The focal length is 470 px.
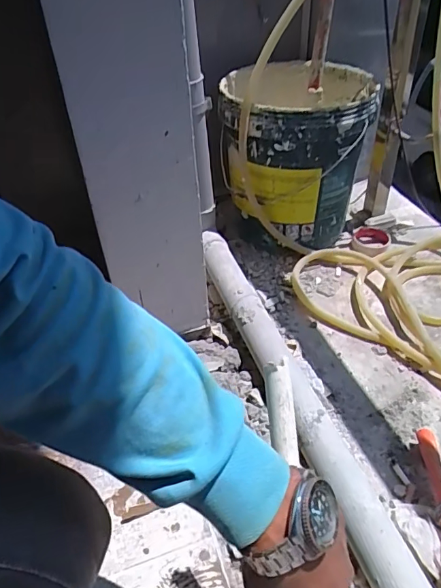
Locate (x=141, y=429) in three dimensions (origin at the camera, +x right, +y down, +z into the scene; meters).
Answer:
(-0.047, 0.080, 0.275)

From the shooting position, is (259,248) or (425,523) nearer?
(425,523)

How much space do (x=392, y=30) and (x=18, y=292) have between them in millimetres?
957

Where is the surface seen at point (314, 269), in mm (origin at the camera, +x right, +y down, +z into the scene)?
(196, -51, 981)

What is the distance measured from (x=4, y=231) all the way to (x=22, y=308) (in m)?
0.043

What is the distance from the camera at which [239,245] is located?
1056 mm

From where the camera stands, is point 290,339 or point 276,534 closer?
point 276,534

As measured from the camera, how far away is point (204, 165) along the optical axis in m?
0.864

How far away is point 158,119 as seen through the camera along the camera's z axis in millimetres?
552

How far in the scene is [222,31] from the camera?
43.77 inches

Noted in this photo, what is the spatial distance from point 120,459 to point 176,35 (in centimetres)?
42.8

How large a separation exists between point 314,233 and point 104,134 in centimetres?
54.1

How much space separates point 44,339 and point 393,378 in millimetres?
661

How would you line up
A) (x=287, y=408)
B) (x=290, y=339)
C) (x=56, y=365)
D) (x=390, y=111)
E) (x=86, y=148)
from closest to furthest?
1. (x=56, y=365)
2. (x=287, y=408)
3. (x=86, y=148)
4. (x=290, y=339)
5. (x=390, y=111)

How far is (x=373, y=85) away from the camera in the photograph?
2.888ft

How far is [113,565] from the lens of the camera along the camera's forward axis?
52.9 centimetres

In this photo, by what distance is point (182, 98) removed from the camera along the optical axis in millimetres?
552

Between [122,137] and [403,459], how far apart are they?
580mm

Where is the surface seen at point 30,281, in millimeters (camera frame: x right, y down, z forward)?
(-101, -7, 249)

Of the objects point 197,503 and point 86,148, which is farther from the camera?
point 86,148

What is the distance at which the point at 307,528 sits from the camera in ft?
0.918

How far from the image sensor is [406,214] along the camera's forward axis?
1.154m

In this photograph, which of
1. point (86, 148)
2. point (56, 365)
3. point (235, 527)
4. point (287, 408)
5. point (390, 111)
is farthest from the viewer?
point (390, 111)
